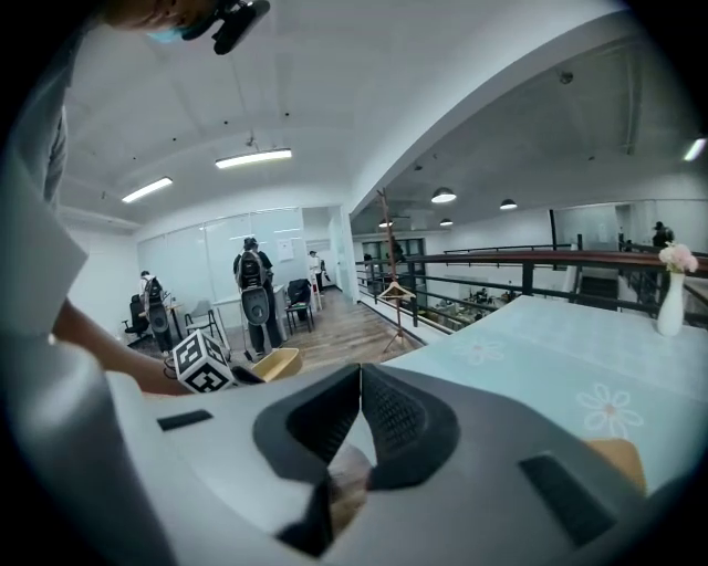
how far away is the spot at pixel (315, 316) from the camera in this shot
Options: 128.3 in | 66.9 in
128.3 in
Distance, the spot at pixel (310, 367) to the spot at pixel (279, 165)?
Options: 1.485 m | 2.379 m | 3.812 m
3.812 m
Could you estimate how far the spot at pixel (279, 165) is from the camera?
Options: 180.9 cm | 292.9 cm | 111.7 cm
292.9 cm
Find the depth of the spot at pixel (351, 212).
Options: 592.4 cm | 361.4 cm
361.4 cm
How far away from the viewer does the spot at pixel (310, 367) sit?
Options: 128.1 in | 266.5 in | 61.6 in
61.6 in
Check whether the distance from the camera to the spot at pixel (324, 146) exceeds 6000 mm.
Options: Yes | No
No
